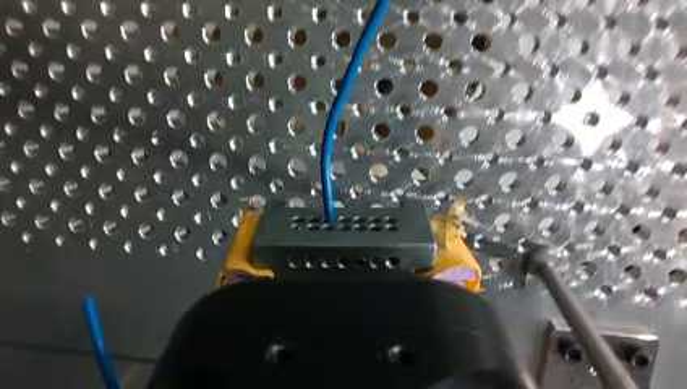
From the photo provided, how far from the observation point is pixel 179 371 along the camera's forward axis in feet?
0.239

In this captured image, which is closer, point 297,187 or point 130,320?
point 297,187

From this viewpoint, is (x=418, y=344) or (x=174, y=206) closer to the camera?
(x=418, y=344)

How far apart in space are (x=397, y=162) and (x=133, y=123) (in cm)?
13.2

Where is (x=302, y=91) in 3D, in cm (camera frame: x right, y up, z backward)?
(-1.9, 5.1, -22.6)

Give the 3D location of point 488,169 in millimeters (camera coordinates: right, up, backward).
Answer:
(68, 14, -224)

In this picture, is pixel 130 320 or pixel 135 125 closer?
pixel 135 125

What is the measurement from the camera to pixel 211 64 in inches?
9.00

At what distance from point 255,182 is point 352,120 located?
58mm

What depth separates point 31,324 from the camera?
0.932 ft

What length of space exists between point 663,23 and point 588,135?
0.171 ft

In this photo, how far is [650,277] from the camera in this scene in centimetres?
22.7

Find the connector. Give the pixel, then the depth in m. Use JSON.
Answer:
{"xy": [339, 235], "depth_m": 0.117}

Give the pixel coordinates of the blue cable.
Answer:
(332,128)

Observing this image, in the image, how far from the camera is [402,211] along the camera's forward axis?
0.415ft

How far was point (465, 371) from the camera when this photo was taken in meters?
0.070

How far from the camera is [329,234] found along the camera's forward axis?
118mm

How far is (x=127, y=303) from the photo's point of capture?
0.889 feet

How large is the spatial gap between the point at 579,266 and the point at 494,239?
0.041m
